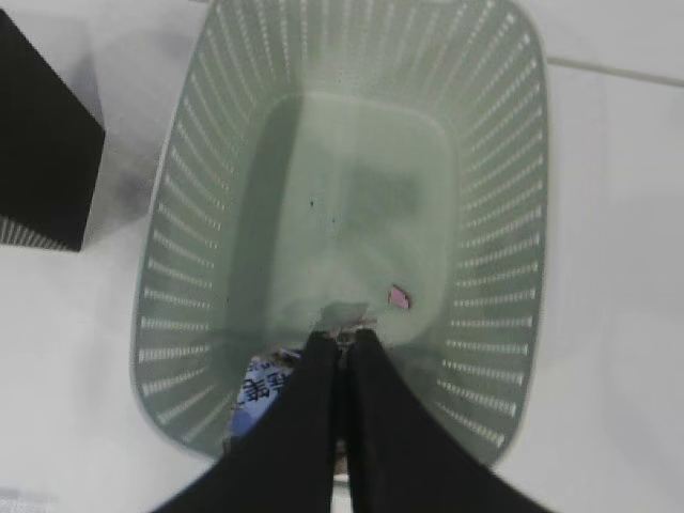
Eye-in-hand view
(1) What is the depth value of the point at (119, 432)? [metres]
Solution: 0.269
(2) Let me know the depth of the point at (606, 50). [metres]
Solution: 0.338
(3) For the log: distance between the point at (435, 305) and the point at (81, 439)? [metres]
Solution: 0.195
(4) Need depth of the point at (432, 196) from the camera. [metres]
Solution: 0.306
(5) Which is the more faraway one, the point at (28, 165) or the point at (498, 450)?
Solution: point at (28, 165)
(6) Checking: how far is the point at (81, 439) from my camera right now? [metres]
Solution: 0.267
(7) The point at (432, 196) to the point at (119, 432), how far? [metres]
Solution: 0.210
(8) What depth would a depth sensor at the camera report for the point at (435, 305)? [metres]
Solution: 0.291
